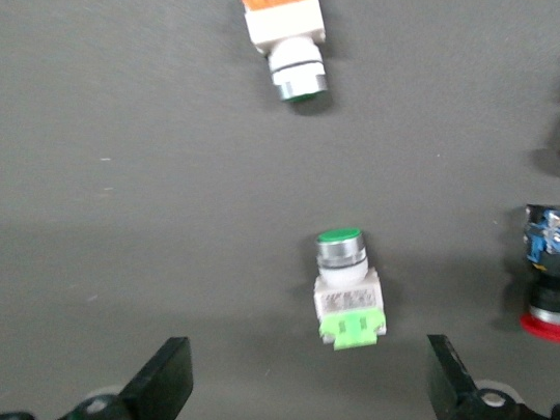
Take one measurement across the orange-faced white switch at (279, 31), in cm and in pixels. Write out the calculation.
Physical size ≈ 3.6 cm
Edges: (251, 38), (322, 23)
Size in pixels = sqrt((322 - 251)^2 + (38 - 23)^2) = 73 px
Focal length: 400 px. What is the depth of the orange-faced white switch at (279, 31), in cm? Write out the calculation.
Depth = focal length * physical size / size in pixels = 400 * 3.6 / 73 = 19.7 cm
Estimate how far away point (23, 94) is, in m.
0.226
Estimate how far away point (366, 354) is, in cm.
25.5
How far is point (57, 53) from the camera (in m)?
0.223
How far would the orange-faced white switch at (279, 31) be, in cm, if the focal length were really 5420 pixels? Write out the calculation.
Depth = focal length * physical size / size in pixels = 5420 * 3.6 / 73 = 267.3 cm
